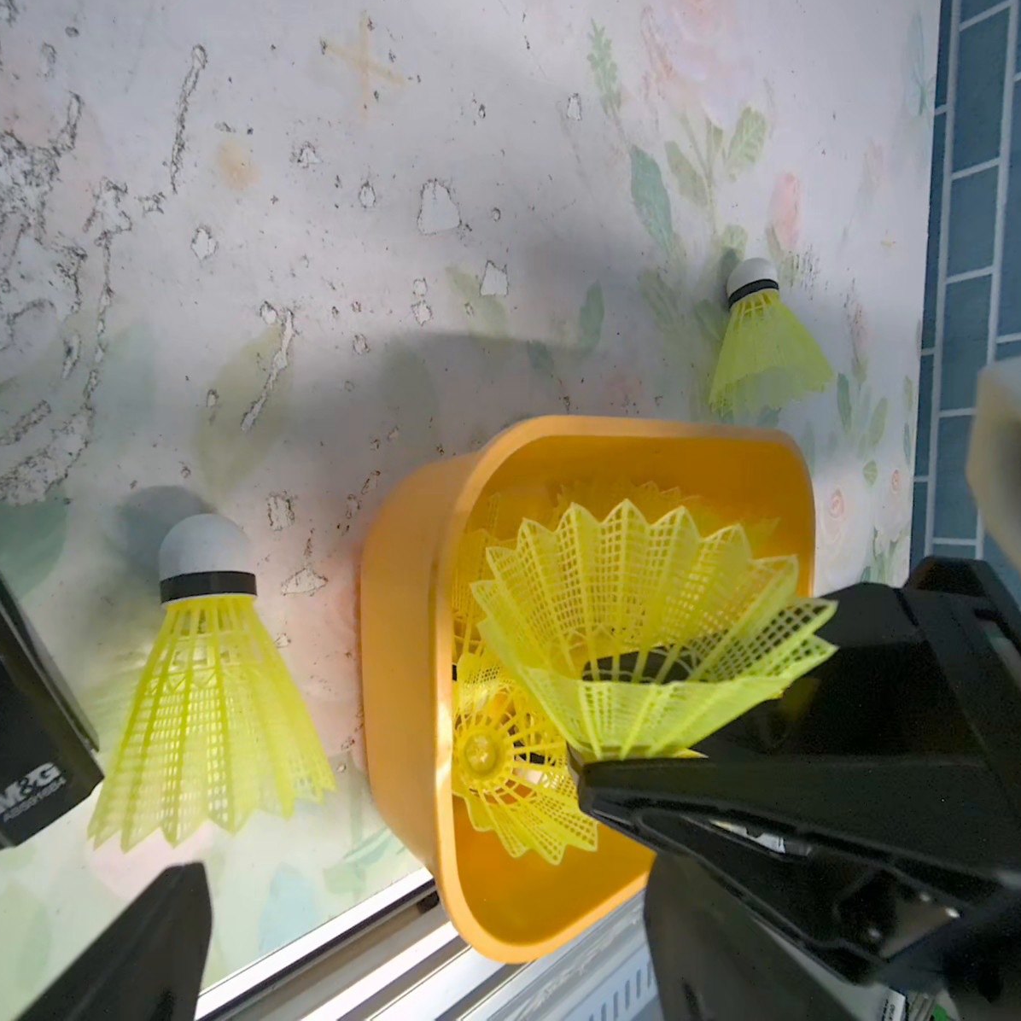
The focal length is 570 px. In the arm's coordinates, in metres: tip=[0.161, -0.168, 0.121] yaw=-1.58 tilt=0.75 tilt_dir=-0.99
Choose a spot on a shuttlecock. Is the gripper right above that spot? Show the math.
Shuttlecock: at (211, 698)
Spot straight below the gripper: (251, 721)
Error right in the picture: about -0.009 m
Error up in the picture: about 0.007 m
Picture right, in the arm's axes = (cos(yaw), sin(yaw)) = (cos(-1.58), sin(-1.58)) = (-0.009, -1.000)
Picture up, in the arm's axes = (-sin(yaw), cos(yaw)) = (1.000, -0.009)
Move = error right * picture right + error up * picture up = -0.009 * (-0.009, -1.000) + 0.007 * (1.000, -0.009) = (0.007, 0.009) m
Target = tip + move = (0.161, -0.168) + (0.007, 0.009) = (0.168, -0.159) m
Length of the move = sqrt(0.007^2 + 0.009^2) = 0.011 m
Lined up (within 0.02 m)? 0.011 < 0.02, so yes
